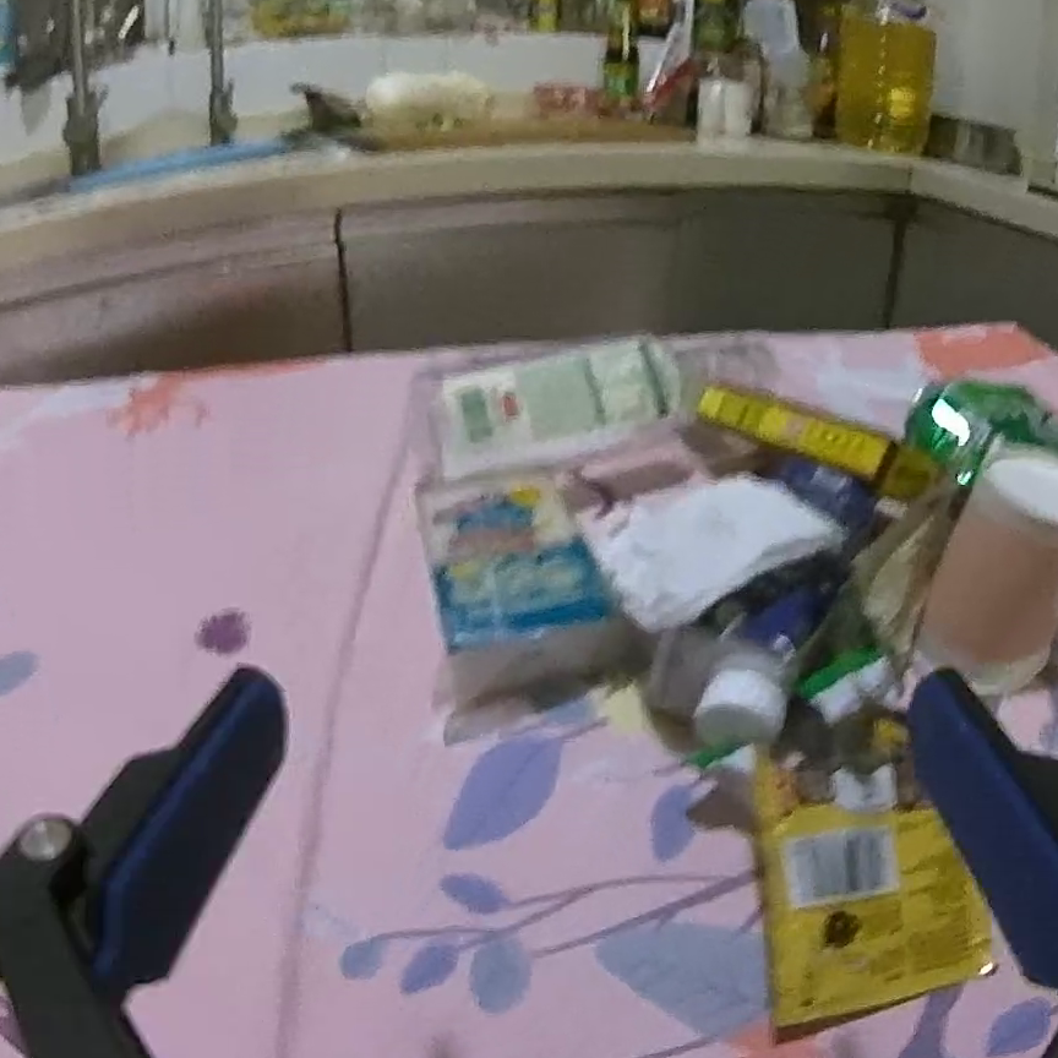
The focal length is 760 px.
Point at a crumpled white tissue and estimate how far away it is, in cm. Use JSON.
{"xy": [710, 549], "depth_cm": 24.7}
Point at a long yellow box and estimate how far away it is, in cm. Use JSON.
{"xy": [796, 432], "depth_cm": 33.6}
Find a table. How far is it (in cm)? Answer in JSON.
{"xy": [116, 487], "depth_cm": 37.5}
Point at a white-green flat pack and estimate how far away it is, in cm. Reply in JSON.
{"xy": [551, 402], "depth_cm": 35.0}
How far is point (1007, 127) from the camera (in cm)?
114.5
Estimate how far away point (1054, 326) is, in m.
0.781
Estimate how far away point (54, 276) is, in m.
0.529
